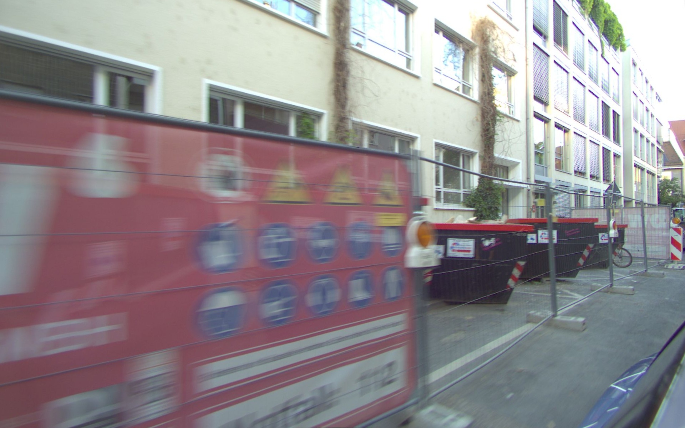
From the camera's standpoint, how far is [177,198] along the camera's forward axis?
1.67m

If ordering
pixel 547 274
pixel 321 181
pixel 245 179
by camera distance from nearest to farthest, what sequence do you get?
pixel 245 179
pixel 321 181
pixel 547 274

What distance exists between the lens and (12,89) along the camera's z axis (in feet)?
4.30

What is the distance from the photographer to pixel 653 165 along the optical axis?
1430 inches

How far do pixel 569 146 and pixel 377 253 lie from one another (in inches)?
660

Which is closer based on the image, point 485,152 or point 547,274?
point 547,274

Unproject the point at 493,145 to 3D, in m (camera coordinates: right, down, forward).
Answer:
(5.76, -2.31, 13.13)

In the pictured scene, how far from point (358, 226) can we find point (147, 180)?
4.05ft

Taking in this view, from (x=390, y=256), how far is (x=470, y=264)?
3943mm

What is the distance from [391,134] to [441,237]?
632 centimetres

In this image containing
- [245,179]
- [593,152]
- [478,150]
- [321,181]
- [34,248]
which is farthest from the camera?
[593,152]

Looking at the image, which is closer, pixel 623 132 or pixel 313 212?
pixel 313 212

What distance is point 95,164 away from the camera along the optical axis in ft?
4.88

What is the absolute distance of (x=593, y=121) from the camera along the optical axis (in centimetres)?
2293

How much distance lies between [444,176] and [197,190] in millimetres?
11150

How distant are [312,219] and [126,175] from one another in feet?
3.21

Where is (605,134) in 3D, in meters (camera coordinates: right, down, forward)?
(18.46, -4.97, 24.37)

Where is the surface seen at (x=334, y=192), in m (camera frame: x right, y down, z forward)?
(-0.02, -0.11, 2.29)

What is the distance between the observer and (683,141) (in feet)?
195

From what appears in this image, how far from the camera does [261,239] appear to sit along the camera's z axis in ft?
11.9

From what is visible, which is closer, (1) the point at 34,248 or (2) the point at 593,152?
(1) the point at 34,248

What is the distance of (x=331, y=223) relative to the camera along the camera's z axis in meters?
2.12

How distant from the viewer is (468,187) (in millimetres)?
13494
